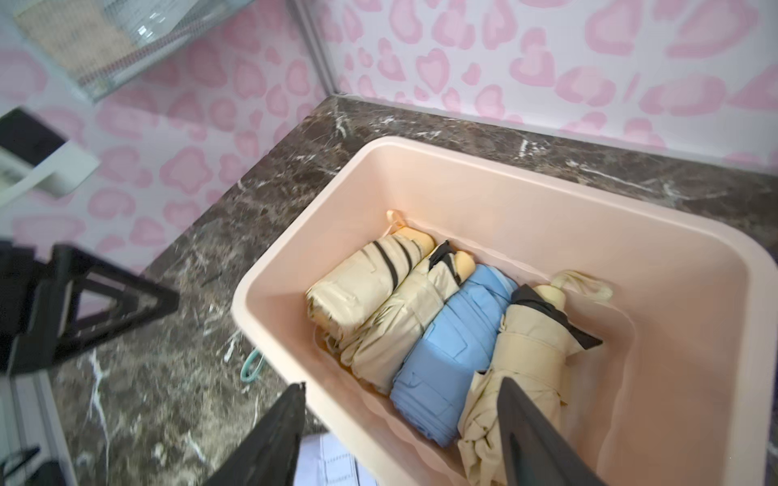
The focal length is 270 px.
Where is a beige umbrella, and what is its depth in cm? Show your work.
Location: (377, 350)
Opposite edges: (358, 378), (450, 246)
Size in the image = sqrt((450 - 358)^2 + (378 - 246)^2) = 161 px
True size ≈ 15.4 cm
Depth = focal length * true size / size in the image = 270 * 15.4 / 161 = 25.8 cm
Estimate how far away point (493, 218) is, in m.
0.26
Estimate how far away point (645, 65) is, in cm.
34.6
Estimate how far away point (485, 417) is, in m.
0.20
